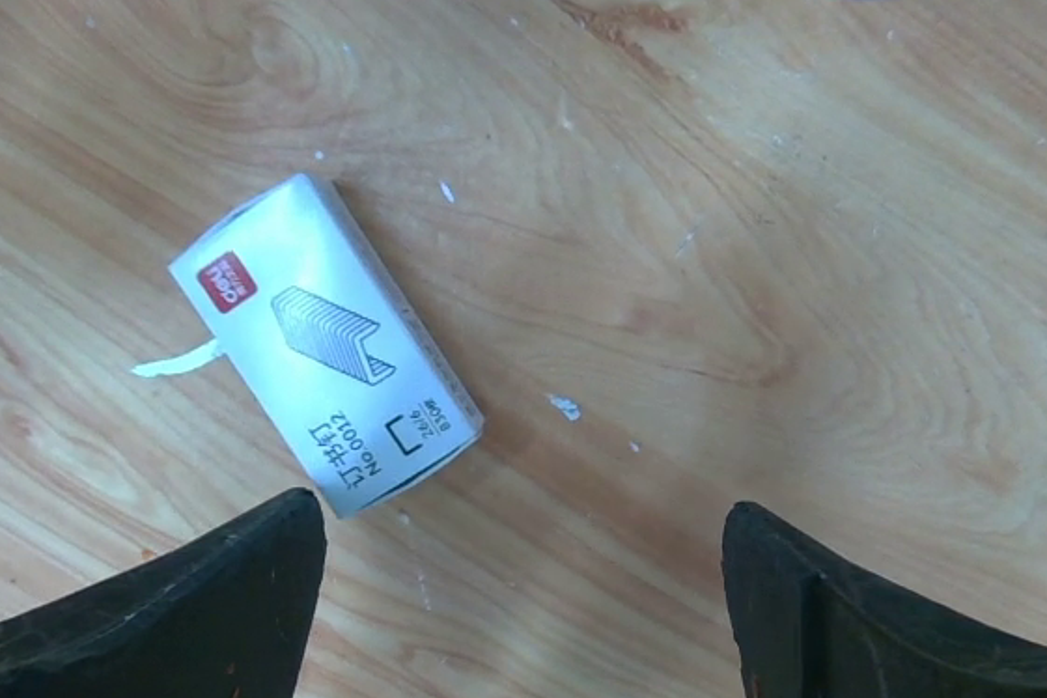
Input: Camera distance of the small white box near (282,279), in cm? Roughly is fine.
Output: 14 centimeters
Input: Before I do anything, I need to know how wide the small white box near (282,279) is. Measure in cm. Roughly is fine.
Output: 3 centimeters
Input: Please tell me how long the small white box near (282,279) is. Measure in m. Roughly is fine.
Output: 0.06 meters
